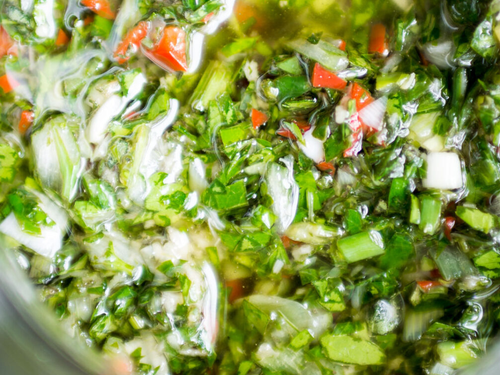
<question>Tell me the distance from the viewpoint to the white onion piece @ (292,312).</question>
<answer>5.5 inches</answer>
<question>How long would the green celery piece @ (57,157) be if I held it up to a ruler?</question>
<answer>0.5 inches</answer>
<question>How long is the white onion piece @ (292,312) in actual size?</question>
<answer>0.5 inches</answer>
